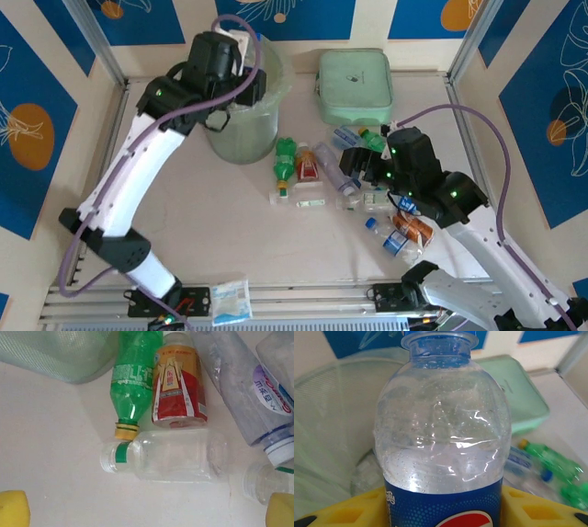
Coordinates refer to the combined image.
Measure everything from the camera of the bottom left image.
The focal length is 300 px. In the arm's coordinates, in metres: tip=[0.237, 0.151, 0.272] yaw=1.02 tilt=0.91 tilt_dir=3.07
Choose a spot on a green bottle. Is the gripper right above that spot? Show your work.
Green bottle: at (134, 375)
Where the gripper would land: (272, 500)
Offset right in the image ≈ -0.139 m
Offset up in the image ≈ 0.147 m
Image right, in the arm's axes = (cos(yaw), sin(yaw)) = (cos(1.02), sin(1.02)) = (0.523, 0.852)
Image up, in the arm's axes = (-sin(yaw), cos(yaw)) = (-0.852, 0.523)
Move = offset right × image right + offset up × image up = -0.139 × (0.523, 0.852) + 0.147 × (-0.852, 0.523) = (-0.198, -0.042) m
Target = tip + move = (0.237, 0.151) + (-0.198, -0.042) = (0.039, 0.109) m
Length of the move = √((-0.198)² + (-0.042)²) = 0.202 m
Lined up (within 0.02 m)? 0.202 ≥ 0.02, so no
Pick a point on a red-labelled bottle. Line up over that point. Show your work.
Red-labelled bottle: at (178, 378)
Where the gripper would land: (272, 500)
Offset right in the image ≈ -0.079 m
Offset up in the image ≈ 0.132 m
Image right, in the arm's axes = (cos(yaw), sin(yaw)) = (cos(1.02), sin(1.02)) = (0.523, 0.852)
Image up, in the arm's axes = (-sin(yaw), cos(yaw)) = (-0.852, 0.523)
Move = offset right × image right + offset up × image up = -0.079 × (0.523, 0.852) + 0.132 × (-0.852, 0.523) = (-0.154, 0.002) m
Target = tip + move = (0.237, 0.151) + (-0.154, 0.002) = (0.083, 0.153) m
Length of the move = √((-0.154)² + 0.002²) = 0.154 m
Already lined up (within 0.02 m)? 0.154 ≥ 0.02, so no
